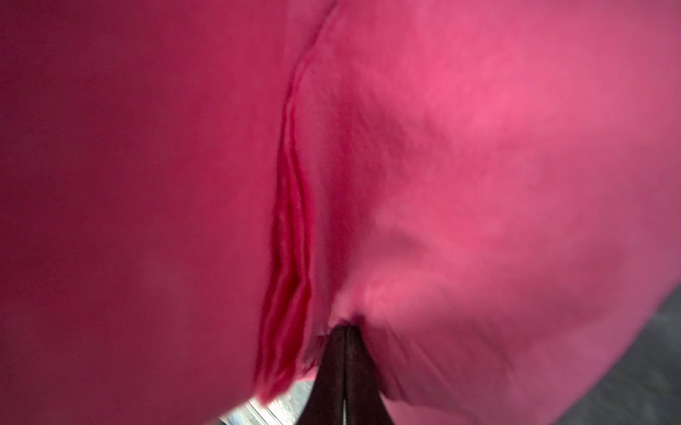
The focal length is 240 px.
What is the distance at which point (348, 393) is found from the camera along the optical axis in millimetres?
63

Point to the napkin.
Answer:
[478, 147]

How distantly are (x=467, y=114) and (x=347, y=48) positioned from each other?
0.097 feet

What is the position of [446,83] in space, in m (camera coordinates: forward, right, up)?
(0.049, 0.021, 0.023)

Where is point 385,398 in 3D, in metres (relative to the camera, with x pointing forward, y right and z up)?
(0.081, 0.014, -0.062)

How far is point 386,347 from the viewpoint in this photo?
7.6 cm

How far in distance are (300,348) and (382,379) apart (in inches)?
1.47

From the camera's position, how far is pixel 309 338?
0.098 meters

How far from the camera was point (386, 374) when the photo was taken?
3.10 inches

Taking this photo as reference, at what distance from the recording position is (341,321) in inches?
3.37

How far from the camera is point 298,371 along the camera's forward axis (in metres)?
0.103

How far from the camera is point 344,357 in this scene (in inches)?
2.98

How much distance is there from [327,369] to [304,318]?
28 millimetres

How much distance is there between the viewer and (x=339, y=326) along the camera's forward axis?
8.8cm
